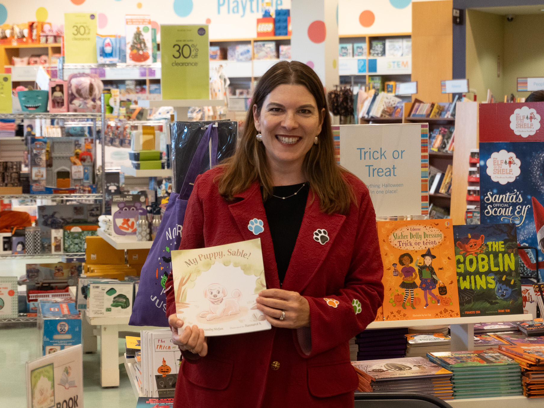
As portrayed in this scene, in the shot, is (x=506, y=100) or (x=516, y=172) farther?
(x=506, y=100)

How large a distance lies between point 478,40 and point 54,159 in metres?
6.95

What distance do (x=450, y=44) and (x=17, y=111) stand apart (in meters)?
6.45

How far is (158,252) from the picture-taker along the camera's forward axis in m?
2.33

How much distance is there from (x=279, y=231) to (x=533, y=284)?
1929 mm

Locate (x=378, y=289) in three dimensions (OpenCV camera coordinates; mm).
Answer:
(286, 231, 1614)

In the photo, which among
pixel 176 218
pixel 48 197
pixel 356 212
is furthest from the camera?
pixel 48 197

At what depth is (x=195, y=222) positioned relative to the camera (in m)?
1.63

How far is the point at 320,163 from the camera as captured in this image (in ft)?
5.45

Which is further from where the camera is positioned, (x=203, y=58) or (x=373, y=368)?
(x=203, y=58)

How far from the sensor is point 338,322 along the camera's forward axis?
1508 millimetres

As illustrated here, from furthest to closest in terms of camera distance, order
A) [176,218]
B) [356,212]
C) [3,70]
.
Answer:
[3,70], [176,218], [356,212]

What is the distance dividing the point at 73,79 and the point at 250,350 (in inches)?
194

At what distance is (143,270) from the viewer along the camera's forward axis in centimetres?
237

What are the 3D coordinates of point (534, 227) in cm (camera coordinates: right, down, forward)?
(182, 16, 416)

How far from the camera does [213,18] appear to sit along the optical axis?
37.2 ft

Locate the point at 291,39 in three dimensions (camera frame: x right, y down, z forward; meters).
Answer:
(0.26, -2.18, 7.98)

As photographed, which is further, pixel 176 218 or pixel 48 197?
pixel 48 197

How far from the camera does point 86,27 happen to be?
7.37 meters

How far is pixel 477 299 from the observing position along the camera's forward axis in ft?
7.76

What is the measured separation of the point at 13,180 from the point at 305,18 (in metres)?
3.96

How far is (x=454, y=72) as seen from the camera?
931 centimetres

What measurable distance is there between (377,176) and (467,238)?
44 cm
